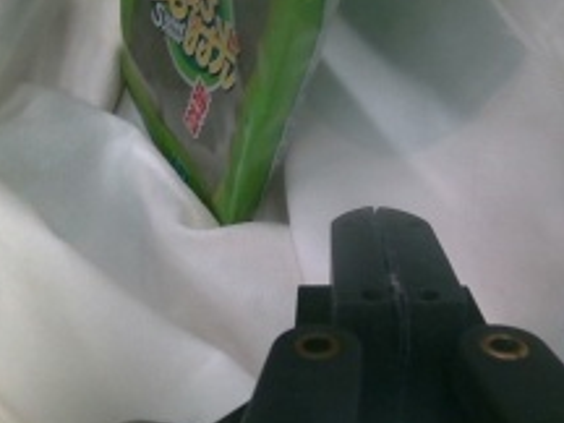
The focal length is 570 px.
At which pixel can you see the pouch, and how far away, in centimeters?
(223, 53), 17.2 centimeters

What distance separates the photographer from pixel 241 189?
0.606 feet

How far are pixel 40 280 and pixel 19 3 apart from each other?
0.430 ft

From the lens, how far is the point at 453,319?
79 millimetres

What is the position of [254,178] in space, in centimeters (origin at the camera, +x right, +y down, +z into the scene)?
(-0.8, -1.0, 18.1)

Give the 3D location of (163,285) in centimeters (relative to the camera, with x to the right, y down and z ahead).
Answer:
(-3.8, 2.4, 18.8)

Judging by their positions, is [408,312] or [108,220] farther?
[108,220]

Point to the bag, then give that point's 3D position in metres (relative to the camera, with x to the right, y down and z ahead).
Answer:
(9, 249), at (-0.084, 0.012, 0.181)

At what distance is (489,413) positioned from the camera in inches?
2.40

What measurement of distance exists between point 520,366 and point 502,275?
0.102m

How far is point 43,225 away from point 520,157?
14.5 cm

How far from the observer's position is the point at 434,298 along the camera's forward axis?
0.081 m

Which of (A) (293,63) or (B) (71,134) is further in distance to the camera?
(B) (71,134)

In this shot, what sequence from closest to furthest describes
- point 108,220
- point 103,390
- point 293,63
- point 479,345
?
point 479,345 < point 293,63 < point 103,390 < point 108,220

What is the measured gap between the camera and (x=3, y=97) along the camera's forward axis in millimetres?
232

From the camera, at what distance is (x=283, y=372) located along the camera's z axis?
6.8 centimetres

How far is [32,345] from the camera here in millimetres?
179

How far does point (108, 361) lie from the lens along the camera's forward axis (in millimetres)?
169

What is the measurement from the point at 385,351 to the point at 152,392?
0.334 ft
